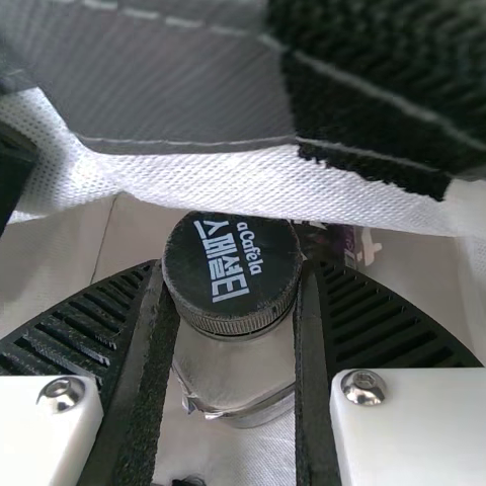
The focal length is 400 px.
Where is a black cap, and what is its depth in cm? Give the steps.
Location: (230, 267)
Opposite edges: (162, 268), (297, 282)
Size in pixels = √((297 − 162)² + (282 − 268)²) = 136 px
Actual size ≈ 3.6 cm
Distance = focal length × actual size / size in pixels = 400 × 3.6 / 136 = 10.6 cm
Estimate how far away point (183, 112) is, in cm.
6.4
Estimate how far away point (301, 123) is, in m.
0.063
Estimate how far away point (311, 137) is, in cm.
6.5
